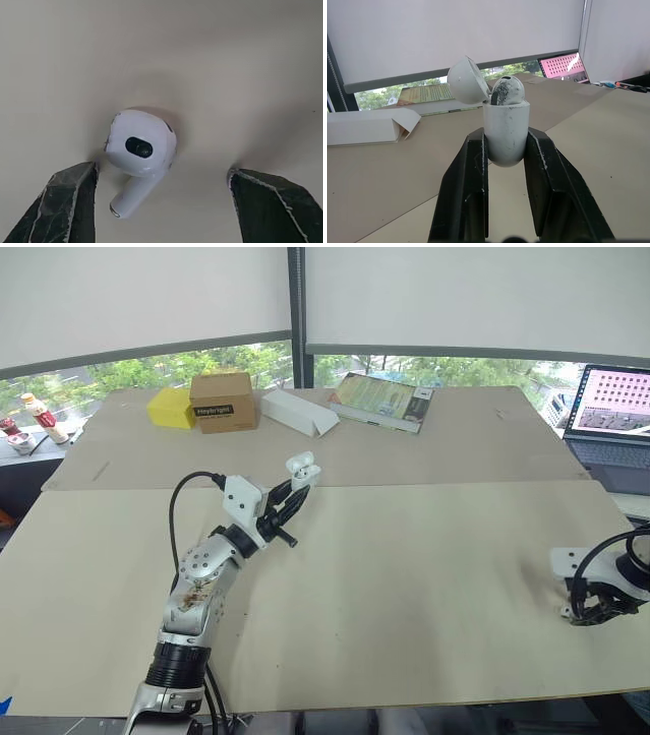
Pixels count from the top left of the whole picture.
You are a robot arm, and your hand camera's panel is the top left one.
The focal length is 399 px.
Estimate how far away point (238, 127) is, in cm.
10.0
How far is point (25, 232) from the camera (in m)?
0.071
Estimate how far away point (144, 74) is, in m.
0.097
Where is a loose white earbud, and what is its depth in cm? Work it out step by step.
Pixel: (140, 148)
Endpoints: (108, 157), (165, 174)
Size in the image = sqrt((165 - 108)^2 + (174 - 157)^2) = 59 px
Real size: about 1.5 cm
Depth = focal length * real size / size in the image = 399 * 1.5 / 59 = 10.1 cm
